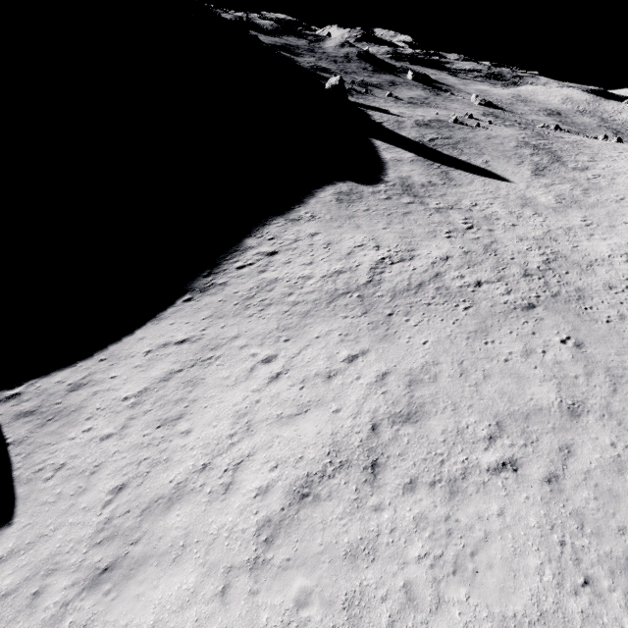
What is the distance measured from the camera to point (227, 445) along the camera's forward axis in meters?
10.0

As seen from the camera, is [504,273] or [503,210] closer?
[504,273]

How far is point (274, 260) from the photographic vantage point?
19125mm

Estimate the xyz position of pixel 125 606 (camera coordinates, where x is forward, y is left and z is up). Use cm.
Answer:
(693, 417, -647)

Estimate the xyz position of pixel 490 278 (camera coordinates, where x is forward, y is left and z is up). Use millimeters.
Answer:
(18312, -10272, 2089)

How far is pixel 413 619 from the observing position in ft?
22.2

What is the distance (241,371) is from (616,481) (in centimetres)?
1242

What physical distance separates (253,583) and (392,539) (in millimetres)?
3502

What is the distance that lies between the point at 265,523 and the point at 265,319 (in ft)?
28.4

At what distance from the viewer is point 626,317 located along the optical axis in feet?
51.6

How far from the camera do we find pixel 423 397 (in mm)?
11461

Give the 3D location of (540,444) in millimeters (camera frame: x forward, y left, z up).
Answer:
(10000, -7203, -4141)

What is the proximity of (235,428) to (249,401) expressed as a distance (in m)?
1.11

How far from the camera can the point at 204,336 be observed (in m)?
14.1

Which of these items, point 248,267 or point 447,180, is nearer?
point 248,267

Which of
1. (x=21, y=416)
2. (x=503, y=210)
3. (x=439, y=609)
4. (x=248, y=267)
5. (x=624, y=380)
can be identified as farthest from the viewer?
(x=503, y=210)

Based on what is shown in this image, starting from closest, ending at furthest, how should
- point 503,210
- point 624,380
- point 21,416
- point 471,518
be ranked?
1. point 471,518
2. point 21,416
3. point 624,380
4. point 503,210

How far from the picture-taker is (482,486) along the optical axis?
353 inches

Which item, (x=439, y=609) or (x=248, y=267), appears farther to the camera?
(x=248, y=267)

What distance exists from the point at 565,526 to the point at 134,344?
51.6ft

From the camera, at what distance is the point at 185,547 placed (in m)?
7.88

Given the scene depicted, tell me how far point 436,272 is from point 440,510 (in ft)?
43.7

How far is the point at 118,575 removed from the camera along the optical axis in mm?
7375
